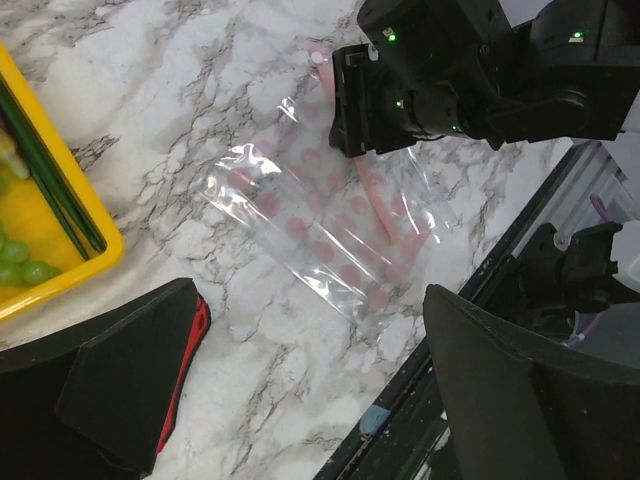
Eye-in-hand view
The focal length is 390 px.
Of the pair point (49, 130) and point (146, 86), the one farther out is point (146, 86).
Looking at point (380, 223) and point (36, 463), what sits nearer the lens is point (36, 463).
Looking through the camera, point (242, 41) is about 45 centimeters away.
